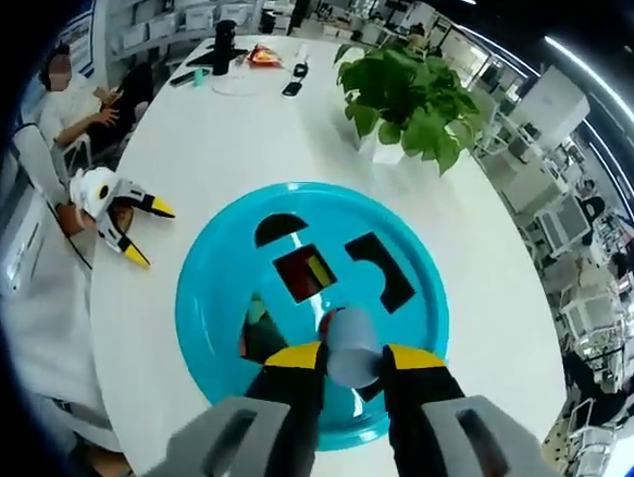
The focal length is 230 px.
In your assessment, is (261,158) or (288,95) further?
(288,95)

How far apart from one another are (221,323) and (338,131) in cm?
57.6

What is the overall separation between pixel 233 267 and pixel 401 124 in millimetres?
392

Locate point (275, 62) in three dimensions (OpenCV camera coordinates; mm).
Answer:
(-195, -713, 720)

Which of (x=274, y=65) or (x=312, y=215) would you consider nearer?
(x=312, y=215)

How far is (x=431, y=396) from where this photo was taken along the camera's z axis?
2.22 inches

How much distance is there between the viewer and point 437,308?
0.156 metres

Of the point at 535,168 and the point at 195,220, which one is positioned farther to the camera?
the point at 535,168

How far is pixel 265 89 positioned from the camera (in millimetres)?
620

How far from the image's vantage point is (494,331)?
37.8 cm

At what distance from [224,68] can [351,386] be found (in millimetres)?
960

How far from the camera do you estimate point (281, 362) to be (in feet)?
0.279

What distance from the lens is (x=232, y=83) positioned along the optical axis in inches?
24.11

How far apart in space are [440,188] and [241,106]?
0.615 m

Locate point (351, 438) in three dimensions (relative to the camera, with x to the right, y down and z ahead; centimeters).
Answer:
(1.7, 12.5, 10.1)

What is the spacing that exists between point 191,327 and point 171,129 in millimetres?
570

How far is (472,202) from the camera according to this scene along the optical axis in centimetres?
58.0

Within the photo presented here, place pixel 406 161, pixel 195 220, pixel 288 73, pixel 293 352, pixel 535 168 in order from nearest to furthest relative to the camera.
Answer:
pixel 293 352
pixel 195 220
pixel 406 161
pixel 288 73
pixel 535 168

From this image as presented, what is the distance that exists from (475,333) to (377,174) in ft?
1.415

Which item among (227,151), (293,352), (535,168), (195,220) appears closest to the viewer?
(293,352)

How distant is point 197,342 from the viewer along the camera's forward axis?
114mm

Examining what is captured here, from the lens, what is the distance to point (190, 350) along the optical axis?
11.0 cm

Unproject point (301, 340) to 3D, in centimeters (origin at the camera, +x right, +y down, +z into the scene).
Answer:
(-1.1, 6.4, 13.4)
